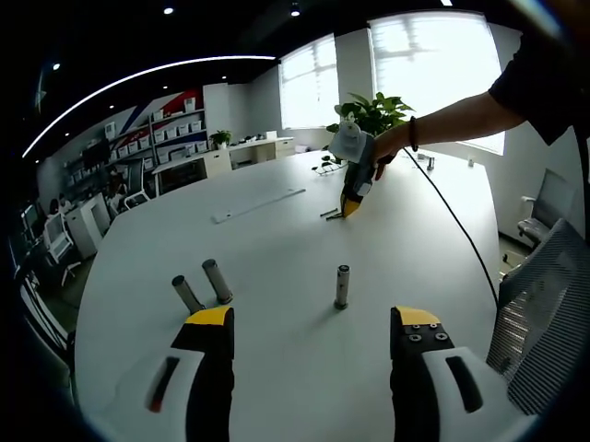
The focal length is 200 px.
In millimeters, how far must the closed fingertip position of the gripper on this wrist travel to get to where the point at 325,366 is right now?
98

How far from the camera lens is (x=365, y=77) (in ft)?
6.87

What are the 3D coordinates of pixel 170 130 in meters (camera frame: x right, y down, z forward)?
(-3.476, -2.370, 3.562)

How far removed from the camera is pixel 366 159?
1.126 feet

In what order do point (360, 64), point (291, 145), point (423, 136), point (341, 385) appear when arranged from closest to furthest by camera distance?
point (341, 385) < point (423, 136) < point (360, 64) < point (291, 145)

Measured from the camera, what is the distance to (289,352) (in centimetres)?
17.7

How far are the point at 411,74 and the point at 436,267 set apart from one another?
8.615 feet

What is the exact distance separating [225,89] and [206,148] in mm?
1839

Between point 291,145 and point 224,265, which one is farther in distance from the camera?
point 291,145

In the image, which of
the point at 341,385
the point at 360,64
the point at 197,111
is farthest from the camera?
the point at 197,111

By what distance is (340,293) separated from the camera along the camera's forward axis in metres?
0.21

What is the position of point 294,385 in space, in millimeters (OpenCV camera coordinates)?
(-14, 157, 142)

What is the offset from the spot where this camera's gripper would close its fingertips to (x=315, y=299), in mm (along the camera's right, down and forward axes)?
(6, 40, 127)

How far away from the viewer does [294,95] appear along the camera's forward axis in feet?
11.29

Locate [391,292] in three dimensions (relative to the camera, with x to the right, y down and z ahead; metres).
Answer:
(0.114, 0.093, 0.239)

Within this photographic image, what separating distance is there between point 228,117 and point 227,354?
5.82 metres

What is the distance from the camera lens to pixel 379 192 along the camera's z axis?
1.859 feet

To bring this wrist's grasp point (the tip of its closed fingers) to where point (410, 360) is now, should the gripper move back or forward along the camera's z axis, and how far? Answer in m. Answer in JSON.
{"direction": "back", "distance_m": 0.059}

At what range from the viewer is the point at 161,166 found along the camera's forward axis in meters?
2.53

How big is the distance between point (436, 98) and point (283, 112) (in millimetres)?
3282

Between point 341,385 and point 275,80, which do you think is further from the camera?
point 275,80

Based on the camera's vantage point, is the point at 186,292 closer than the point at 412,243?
Yes

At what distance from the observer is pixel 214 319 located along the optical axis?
0.289 ft

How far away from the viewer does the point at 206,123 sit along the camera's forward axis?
420.3 centimetres

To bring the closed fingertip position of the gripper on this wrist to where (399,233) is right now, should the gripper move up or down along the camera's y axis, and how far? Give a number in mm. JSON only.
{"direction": "up", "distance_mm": 40}

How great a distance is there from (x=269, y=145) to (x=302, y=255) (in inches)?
130.98

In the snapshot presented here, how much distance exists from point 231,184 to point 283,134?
3898 mm
